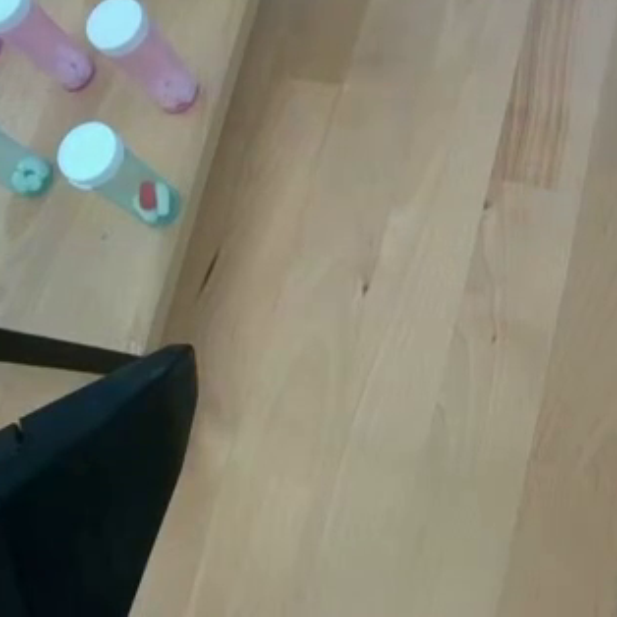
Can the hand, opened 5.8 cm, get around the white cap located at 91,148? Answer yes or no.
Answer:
Yes.
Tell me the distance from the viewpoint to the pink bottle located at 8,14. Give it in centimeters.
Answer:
Around 28.9 cm.
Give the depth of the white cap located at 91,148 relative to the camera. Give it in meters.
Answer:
Close to 0.259 m.
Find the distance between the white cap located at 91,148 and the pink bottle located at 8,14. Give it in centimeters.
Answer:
They're about 9.0 cm apart.
